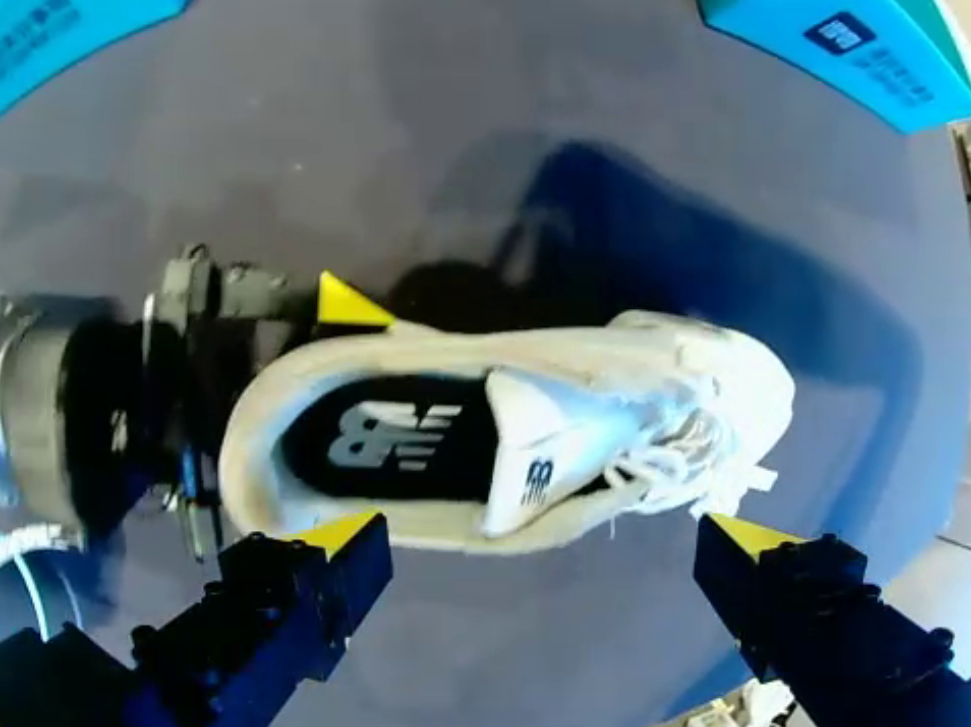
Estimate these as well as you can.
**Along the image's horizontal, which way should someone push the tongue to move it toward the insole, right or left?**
Left

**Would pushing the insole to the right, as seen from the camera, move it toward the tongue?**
Yes

